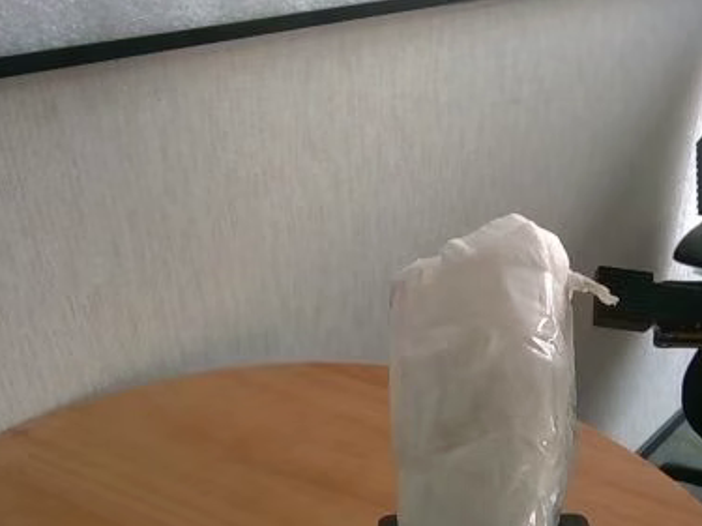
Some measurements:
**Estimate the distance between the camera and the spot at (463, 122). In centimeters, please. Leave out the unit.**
78.5

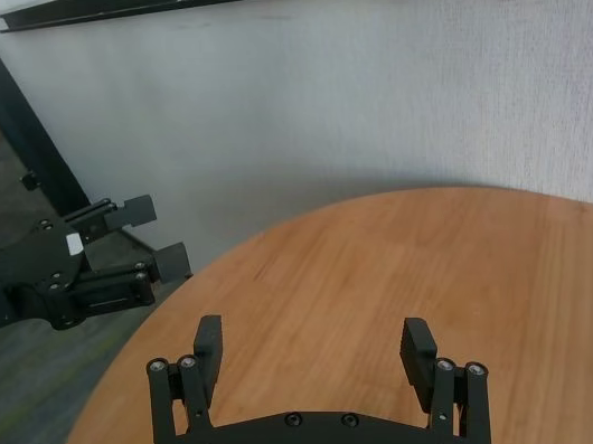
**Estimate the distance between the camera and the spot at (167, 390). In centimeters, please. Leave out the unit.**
13.4

